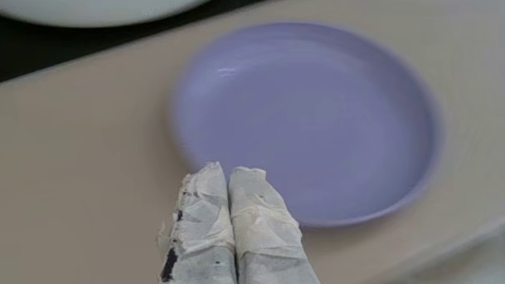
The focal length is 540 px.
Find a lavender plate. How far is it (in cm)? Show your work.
Position in the image: (303, 105)
Edge pixels: (194, 57), (428, 181)
Apparent size = √((428 − 194)² + (181 − 57)²) = 265 px
Actual size ≈ 20.1 cm
Depth = focal length × actual size / apparent size = 540 × 20.1 / 265 = 41.0 cm
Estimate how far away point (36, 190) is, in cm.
39.1
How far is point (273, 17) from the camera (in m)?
0.508
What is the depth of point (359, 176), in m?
0.398
